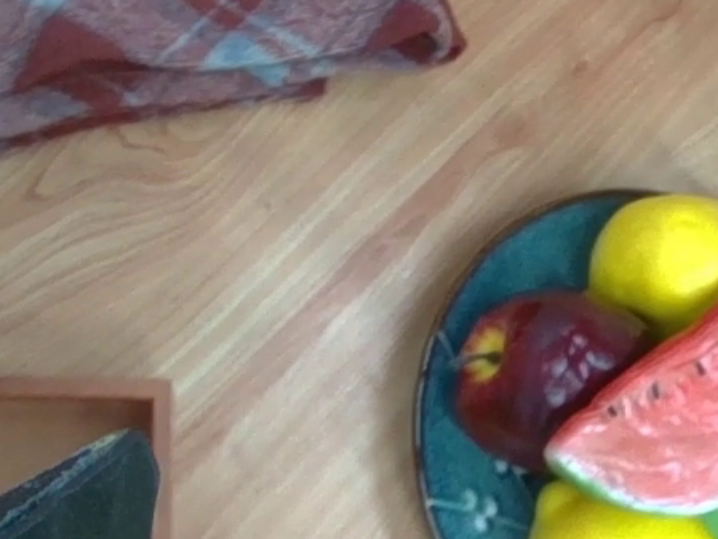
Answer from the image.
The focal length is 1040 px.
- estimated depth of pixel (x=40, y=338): 40.3 cm
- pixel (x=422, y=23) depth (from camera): 41.0 cm
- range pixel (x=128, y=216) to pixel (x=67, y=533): 31.2 cm
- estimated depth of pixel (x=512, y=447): 38.4 cm
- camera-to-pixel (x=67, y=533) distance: 11.7 cm
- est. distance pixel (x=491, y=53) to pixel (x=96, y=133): 17.7 cm
